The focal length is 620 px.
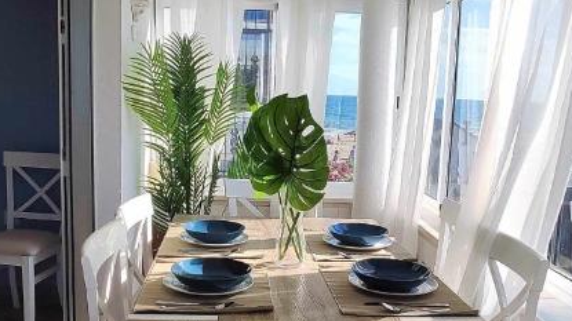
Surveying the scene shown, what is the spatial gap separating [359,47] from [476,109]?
1171 mm

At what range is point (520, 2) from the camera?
2111 mm

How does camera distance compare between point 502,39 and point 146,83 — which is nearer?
point 502,39

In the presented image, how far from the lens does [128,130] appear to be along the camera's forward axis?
3474 millimetres

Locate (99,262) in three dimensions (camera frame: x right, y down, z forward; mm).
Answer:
(-501, 274, 1653)

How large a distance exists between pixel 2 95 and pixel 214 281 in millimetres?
2510

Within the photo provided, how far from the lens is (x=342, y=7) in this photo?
4117 millimetres

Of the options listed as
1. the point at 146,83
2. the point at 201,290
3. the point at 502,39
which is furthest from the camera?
the point at 146,83

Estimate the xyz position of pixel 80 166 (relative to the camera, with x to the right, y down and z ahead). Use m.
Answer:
(-1.00, 0.03, 3.01)

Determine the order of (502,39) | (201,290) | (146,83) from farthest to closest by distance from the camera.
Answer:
(146,83)
(502,39)
(201,290)

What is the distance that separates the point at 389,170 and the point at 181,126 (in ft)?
4.14

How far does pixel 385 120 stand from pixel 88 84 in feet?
5.79

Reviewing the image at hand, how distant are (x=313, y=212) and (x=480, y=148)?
1700 mm

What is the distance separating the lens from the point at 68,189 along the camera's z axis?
3.02 meters

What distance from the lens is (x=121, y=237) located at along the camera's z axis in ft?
6.33

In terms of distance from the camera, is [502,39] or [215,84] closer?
[502,39]

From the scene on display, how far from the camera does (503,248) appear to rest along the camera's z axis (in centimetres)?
196

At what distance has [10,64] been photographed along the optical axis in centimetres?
355

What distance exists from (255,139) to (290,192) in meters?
0.19

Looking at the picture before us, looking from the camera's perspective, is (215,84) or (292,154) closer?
(292,154)

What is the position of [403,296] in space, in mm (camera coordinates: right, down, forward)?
(315, 371, 1694)

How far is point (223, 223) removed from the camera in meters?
2.33

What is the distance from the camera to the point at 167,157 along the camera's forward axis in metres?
3.60
